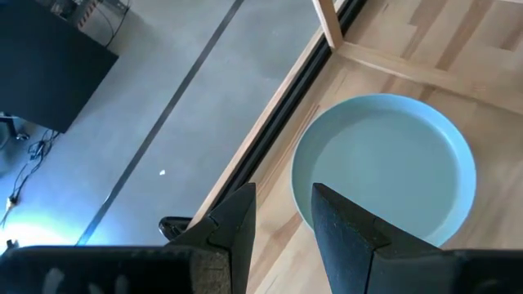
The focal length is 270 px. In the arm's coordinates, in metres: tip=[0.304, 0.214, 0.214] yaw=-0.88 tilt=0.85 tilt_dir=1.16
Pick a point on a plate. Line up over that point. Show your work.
Plate: pixel (382, 148)
Where the gripper would land: (365, 232)
Gap right in the image ≈ 0.032 m
Gap up in the image ≈ 0.093 m
Image right, in the arm's axes = (cos(yaw), sin(yaw)) = (cos(-0.88), sin(-0.88)) = (0.637, -0.771)
Image up, in the arm's axes = (-sin(yaw), cos(yaw)) = (0.771, 0.637)
Move = gap right × image right + gap up × image up = 0.032 × (0.637, -0.771) + 0.093 × (0.771, 0.637) = (0.092, 0.035) m
Goal = tip + move = (0.304, 0.214) + (0.092, 0.035) = (0.396, 0.249) m
Length of the move = √(0.092² + 0.035²) = 0.098 m
Lined up to begin with (within 0.02 m)? 0.098 ≥ 0.02, so no
